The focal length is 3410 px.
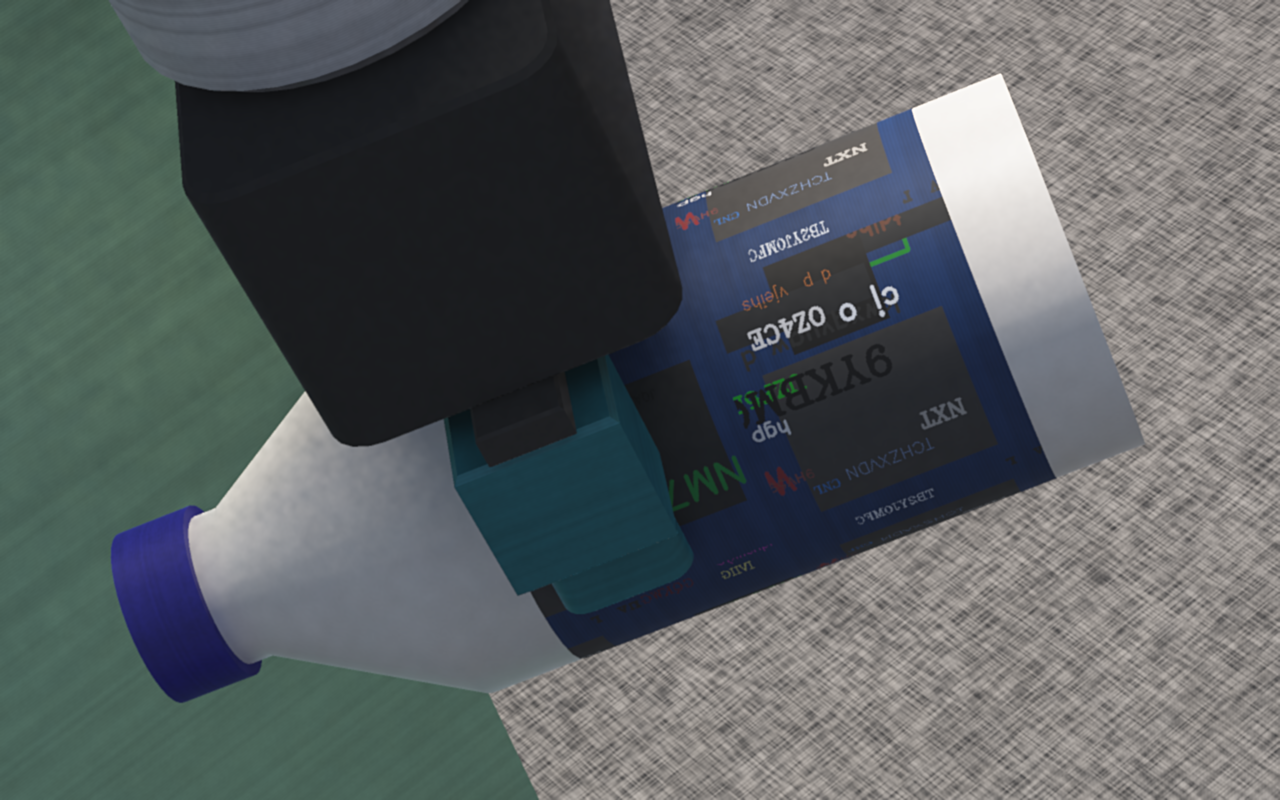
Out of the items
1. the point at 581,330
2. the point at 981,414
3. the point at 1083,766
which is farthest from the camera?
the point at 1083,766

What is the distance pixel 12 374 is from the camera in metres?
0.591

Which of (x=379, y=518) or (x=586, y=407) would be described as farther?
(x=379, y=518)

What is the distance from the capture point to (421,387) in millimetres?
482

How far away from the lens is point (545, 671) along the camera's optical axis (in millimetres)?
551

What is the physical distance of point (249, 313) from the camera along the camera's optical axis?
2.023 ft

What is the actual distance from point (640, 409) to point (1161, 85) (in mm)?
1577

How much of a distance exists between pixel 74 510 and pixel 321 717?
0.270ft

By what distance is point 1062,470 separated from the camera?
53.7 cm

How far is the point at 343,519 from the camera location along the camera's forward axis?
1.746 ft

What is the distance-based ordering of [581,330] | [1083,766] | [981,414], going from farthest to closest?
[1083,766] → [981,414] → [581,330]

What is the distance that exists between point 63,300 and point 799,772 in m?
1.192

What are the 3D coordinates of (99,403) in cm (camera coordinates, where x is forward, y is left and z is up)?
(60.5, 9.6, -0.1)

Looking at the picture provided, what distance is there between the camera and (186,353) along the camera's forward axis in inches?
24.10

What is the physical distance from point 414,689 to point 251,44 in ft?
0.811

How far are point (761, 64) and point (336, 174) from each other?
173.7 cm

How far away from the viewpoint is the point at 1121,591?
69.92 inches

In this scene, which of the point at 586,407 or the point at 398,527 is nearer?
the point at 586,407

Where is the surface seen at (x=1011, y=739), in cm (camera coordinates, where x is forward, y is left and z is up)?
(172.6, -18.8, -17.2)

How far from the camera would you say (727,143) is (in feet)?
6.996

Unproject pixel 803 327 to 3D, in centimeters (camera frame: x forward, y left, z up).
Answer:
(51.8, -2.5, 1.1)

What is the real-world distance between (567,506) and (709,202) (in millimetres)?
68
